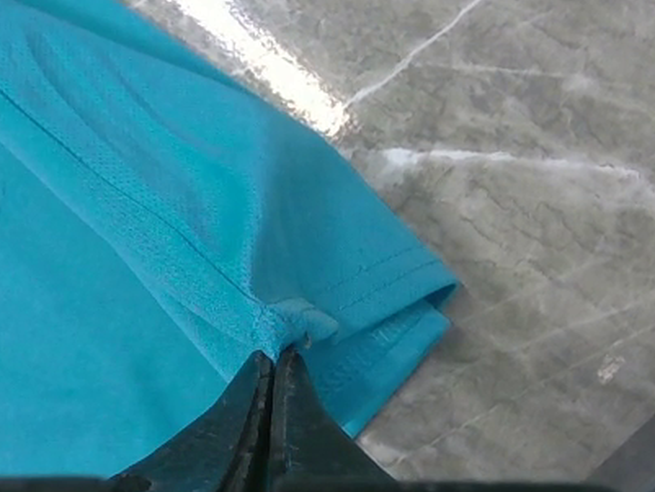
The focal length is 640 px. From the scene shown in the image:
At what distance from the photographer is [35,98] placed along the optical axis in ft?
0.785

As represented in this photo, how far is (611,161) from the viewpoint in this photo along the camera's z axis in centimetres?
21.9

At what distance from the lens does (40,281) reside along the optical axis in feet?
0.818

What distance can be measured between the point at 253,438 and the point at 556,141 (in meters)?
0.168

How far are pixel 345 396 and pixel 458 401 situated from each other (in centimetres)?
4.0

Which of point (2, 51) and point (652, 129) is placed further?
point (2, 51)

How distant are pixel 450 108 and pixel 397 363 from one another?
0.090 m

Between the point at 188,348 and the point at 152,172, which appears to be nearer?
the point at 152,172

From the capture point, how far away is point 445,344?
228mm

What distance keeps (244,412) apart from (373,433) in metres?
0.139

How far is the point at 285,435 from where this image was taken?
0.303 feet

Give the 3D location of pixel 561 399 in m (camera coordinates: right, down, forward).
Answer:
(0.081, 0.053, 0.222)

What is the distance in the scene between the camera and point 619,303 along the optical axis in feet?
0.719

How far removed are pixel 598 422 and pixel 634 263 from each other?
0.182ft

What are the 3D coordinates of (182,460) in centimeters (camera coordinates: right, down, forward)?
(-1.9, 2.8, 8.3)

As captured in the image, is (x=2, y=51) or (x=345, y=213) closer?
(x=345, y=213)

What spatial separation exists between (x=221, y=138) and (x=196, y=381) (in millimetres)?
91

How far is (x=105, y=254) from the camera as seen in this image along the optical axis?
0.802ft

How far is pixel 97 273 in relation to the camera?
0.804 feet

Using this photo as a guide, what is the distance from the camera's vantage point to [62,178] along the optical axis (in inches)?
9.07

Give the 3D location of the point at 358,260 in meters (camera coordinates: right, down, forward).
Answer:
(0.010, 0.005, 0.214)
